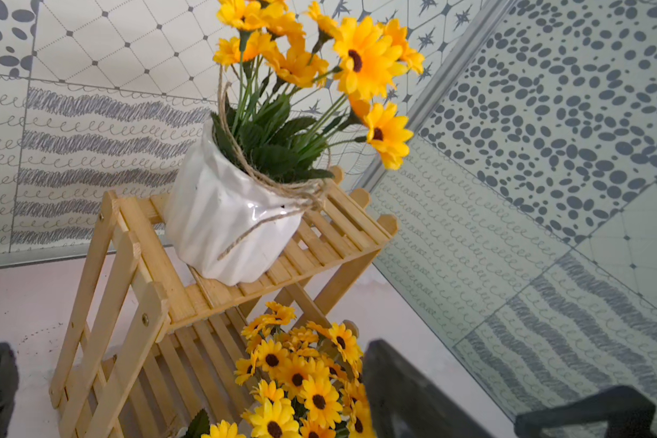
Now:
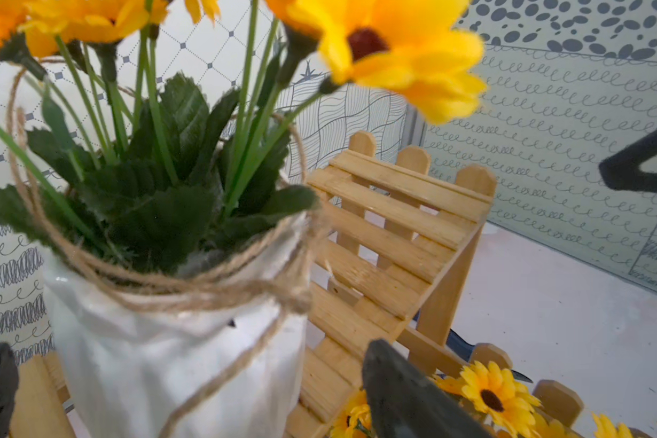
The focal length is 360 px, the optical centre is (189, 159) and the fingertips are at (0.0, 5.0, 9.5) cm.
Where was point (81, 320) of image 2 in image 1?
[222, 180]
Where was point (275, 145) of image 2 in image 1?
[320, 150]
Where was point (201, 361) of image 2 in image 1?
[264, 215]
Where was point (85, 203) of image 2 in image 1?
[240, 135]
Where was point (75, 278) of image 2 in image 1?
[230, 164]
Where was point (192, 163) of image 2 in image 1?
[278, 140]
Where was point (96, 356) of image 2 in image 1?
[222, 196]
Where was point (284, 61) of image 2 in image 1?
[343, 121]
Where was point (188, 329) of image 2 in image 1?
[269, 199]
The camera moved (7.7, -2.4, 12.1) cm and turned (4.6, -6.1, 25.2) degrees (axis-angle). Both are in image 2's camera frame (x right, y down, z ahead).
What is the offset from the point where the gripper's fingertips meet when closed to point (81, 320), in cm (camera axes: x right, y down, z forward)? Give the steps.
Match in image 1: (222, 180)
Lens distortion: small
Without the rotation = (222, 180) rotated by (-4.6, 6.1, -25.2) degrees = (273, 184)
Disparity in x = 273 - 81 = 192 px
Pixels from centre = 273 - 189 = 84 px
Depth = (focal length * move right - pixels from centre * move ahead) / disparity = (360 * 7.7 - 84 * 12.1) / 192 = (2772 - 1016.4) / 192 = 1755.6 / 192 = 9.1 cm
Right of the camera ≈ -2.7 cm
Down from the camera ≈ 3.8 cm
Offset = (right, down, depth) - fingertips = (-2.7, 3.8, 9.1) - (0.0, 5.0, 9.5) = (-2.7, -1.2, -0.4) cm
Is that point where the fingertips would close? maybe
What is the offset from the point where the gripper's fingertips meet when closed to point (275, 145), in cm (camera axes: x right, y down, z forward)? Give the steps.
Match in image 1: (320, 150)
Lens distortion: small
Without the rotation = (320, 150) rotated by (-4.6, 6.1, -25.2) degrees = (352, 113)
Disparity in x = 352 - 275 = 77 px
Pixels from centre = 352 - 189 = 163 px
Depth = (focal length * move right - pixels from centre * move ahead) / disparity = (360 * 7.7 - 163 * 12.1) / 77 = (2772 - 1972.3) / 77 = 799.7 / 77 = 10.4 cm
Right of the camera = (x - centre x) * depth / focal length = (275 - 189) * 10.4 / 360 = 2.5 cm
Down from the camera = (y - centre y) * depth / focal length = (145 - 159) * 10.4 / 360 = -0.4 cm
Offset = (right, down, depth) - fingertips = (2.5, -0.4, 10.4) - (0.0, 5.0, 9.5) = (2.5, -5.4, 0.9) cm
Is that point where the fingertips would close? no
